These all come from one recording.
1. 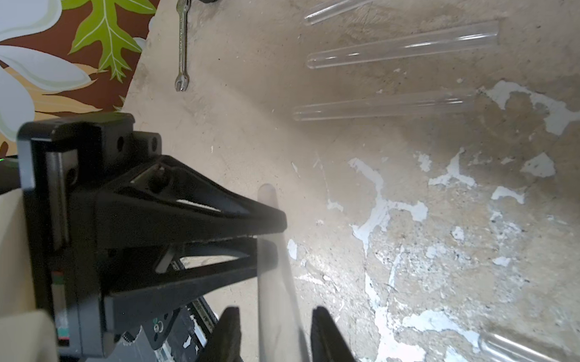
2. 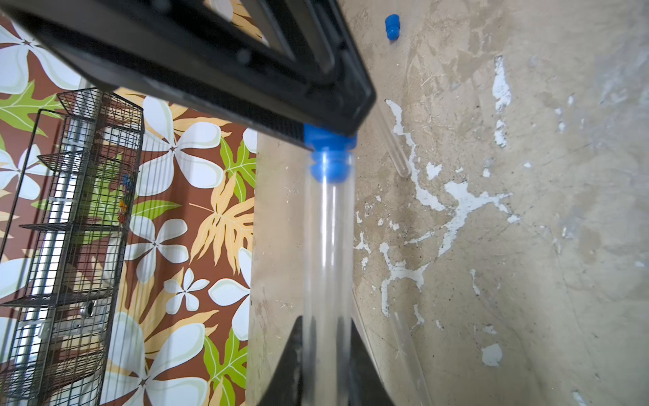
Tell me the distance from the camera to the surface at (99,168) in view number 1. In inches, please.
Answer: 4.7in.
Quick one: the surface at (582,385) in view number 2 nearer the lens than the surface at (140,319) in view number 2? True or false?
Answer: True.
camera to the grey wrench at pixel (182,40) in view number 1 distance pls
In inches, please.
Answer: 16.3in.
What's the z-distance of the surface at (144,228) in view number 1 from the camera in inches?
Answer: 4.4in.
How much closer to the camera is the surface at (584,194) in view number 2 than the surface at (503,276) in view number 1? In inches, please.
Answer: 2.2in.
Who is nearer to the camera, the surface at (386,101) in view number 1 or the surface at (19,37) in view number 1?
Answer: The surface at (386,101) in view number 1.
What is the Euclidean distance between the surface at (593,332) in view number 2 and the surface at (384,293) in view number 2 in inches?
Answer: 5.9in.
